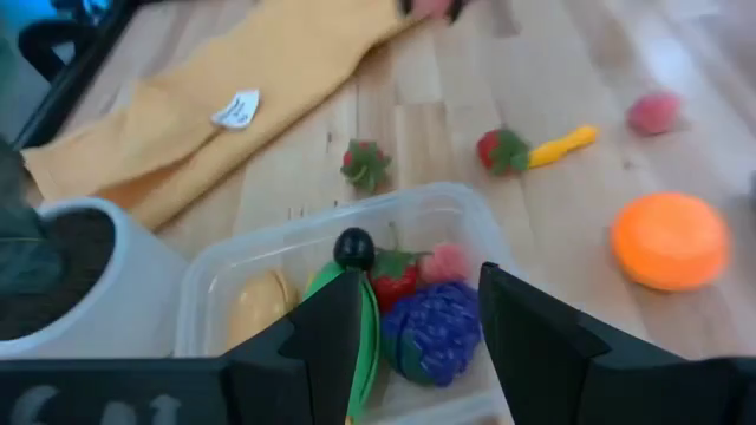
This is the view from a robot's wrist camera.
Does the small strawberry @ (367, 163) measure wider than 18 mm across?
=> yes
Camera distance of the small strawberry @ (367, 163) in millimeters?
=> 279 mm
